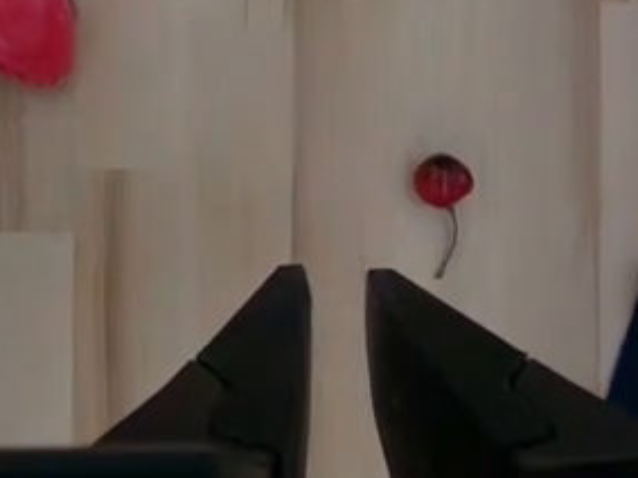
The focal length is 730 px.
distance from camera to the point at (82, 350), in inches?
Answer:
12.1in
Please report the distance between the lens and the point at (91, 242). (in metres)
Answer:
0.306m
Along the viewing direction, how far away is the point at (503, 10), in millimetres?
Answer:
325mm
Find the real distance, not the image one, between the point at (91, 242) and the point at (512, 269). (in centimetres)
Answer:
18.5cm
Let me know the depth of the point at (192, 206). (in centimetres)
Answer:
31.1cm
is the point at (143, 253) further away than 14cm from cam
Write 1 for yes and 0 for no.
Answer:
1
